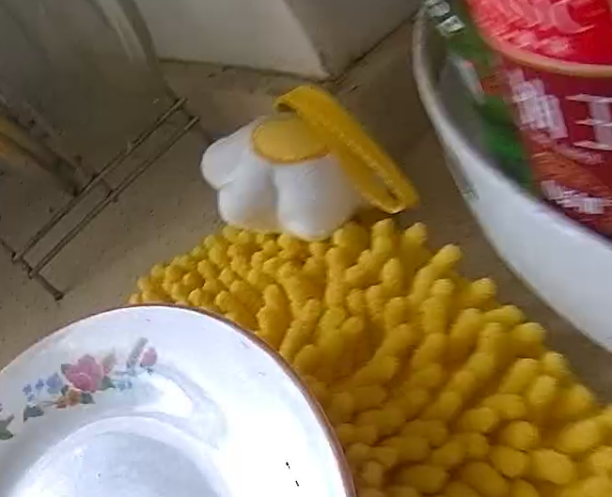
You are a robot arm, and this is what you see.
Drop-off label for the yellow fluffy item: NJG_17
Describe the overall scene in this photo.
A white dish with a floral pattern sits in front of a fluffy yellow chenille item that has a white, flower-like puff and a yellow loop at one end. To the right is a white bowl or basin holding a red package and something green. A wire rack and a glassy or shiny container are on the left.

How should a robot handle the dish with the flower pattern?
Grip it gently by the rim and keep it level, since it looks breakable.

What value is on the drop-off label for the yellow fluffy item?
The drop-off label reads NJG_17.

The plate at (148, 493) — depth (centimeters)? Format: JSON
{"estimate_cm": 16.9}

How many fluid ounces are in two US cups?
16 fluid ounces

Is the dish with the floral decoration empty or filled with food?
The part of the dish that can be seen is empty.

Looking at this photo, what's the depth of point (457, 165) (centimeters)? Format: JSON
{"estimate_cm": 21.3}

